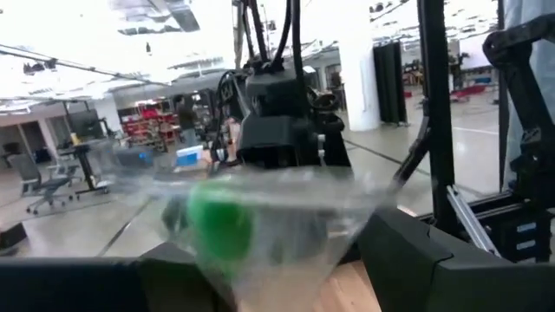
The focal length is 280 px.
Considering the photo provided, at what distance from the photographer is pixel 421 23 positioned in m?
0.497

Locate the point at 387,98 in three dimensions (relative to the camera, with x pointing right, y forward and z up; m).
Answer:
(1.872, 4.857, 1.044)

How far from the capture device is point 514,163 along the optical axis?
640mm

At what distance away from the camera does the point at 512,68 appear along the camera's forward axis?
63.0 centimetres

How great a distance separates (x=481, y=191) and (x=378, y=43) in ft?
10.536

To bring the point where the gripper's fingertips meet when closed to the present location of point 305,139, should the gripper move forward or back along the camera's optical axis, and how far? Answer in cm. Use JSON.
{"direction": "forward", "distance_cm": 10.8}

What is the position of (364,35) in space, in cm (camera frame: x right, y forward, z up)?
(140.6, 459.9, 203.5)

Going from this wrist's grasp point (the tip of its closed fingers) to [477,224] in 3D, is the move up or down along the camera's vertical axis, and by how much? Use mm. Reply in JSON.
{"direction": "down", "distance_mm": 107}

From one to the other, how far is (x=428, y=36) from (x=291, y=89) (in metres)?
0.385

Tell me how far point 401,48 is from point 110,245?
16.528 feet

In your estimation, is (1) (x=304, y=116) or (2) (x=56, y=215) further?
(2) (x=56, y=215)

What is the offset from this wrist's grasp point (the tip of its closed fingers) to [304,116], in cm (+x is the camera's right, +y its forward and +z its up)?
(1.4, 15.6, 5.9)

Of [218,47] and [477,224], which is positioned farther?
[218,47]

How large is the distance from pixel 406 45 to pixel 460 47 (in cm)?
97.6

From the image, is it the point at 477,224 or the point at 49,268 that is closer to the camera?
the point at 49,268

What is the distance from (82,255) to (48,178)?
297.1 centimetres

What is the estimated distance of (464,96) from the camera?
4947 millimetres

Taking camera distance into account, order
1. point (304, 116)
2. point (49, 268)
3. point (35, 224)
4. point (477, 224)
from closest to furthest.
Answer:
point (49, 268) < point (304, 116) < point (477, 224) < point (35, 224)

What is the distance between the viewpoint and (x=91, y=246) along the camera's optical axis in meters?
2.999

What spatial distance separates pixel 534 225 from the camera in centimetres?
59.3

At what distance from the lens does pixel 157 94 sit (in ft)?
16.321

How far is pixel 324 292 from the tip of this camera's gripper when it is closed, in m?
0.460

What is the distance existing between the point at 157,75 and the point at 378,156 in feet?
12.890

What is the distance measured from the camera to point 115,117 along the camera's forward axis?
16.361ft

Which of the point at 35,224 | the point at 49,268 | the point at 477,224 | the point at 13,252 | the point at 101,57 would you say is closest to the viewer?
the point at 49,268

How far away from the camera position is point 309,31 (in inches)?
182.25

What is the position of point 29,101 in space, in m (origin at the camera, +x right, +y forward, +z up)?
(-4.298, 4.780, 0.977)
